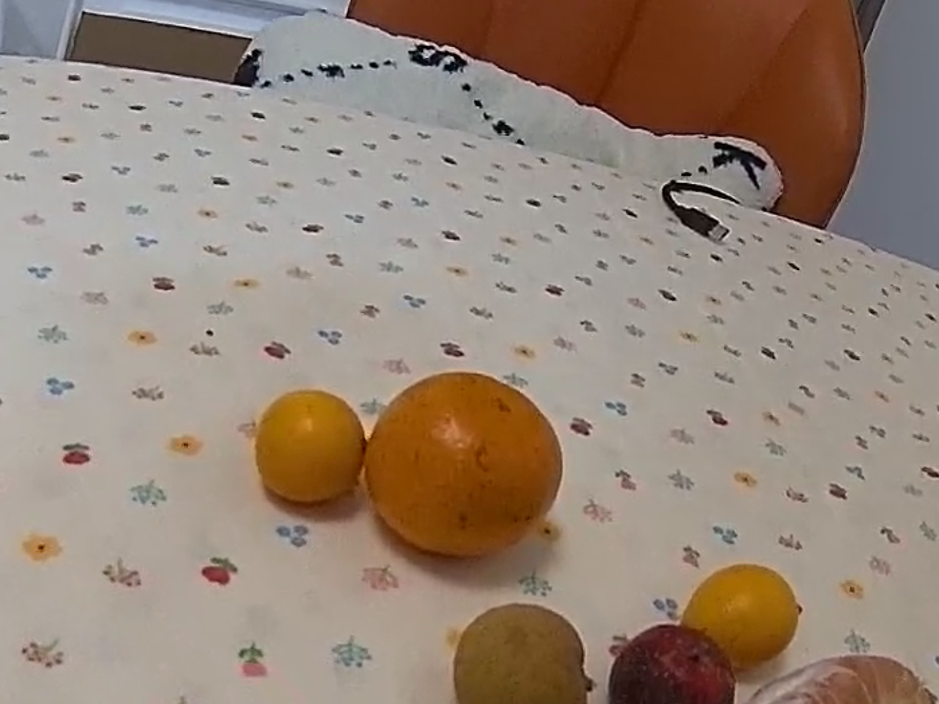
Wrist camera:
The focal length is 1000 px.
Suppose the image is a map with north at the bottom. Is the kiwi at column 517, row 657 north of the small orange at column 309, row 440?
yes
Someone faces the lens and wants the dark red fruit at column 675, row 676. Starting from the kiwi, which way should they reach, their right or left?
left
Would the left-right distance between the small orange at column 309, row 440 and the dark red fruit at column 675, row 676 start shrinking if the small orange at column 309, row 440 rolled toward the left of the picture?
no
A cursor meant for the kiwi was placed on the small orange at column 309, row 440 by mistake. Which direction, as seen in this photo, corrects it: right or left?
right
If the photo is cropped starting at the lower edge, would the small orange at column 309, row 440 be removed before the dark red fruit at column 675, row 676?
no
